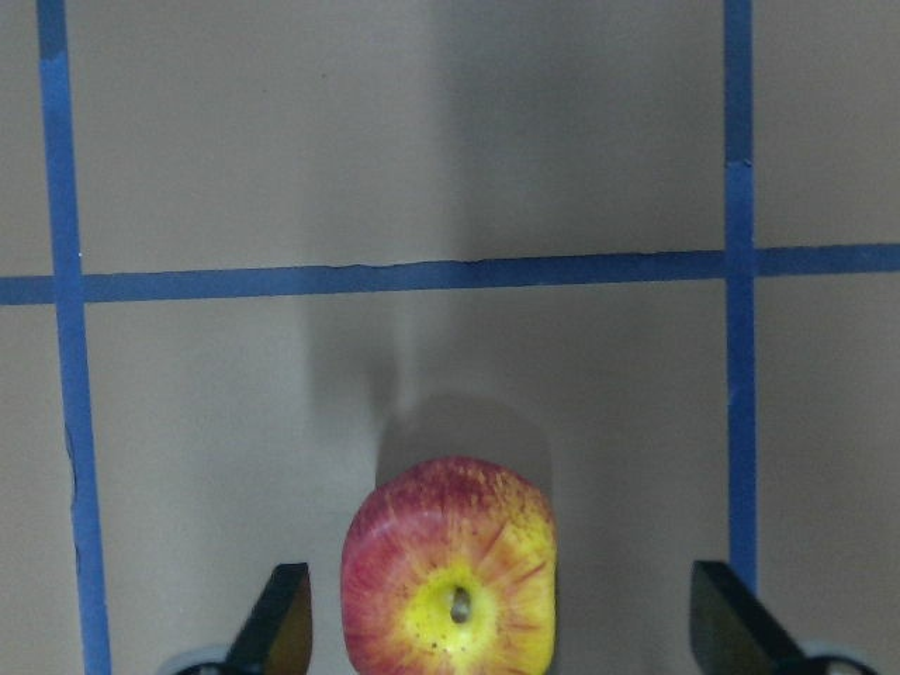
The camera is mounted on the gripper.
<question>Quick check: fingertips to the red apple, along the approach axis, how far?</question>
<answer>Approximately 2 centimetres.</answer>
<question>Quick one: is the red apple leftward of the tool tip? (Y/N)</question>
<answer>Y.</answer>
